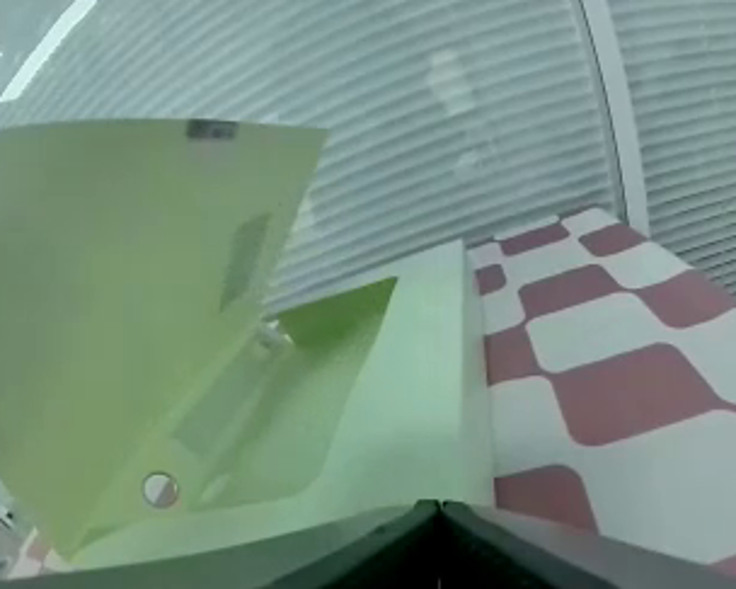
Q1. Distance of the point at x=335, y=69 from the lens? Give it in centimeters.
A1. About 45.7 centimeters.

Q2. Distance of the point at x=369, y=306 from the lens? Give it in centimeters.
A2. About 36.1 centimeters.

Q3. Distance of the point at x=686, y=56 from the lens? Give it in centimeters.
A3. About 33.4 centimeters.

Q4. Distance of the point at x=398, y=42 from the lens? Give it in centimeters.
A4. About 42.9 centimeters.

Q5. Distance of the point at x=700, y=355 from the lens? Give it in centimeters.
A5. About 16.4 centimeters.

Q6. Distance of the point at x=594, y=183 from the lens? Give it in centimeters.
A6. About 45.5 centimeters.

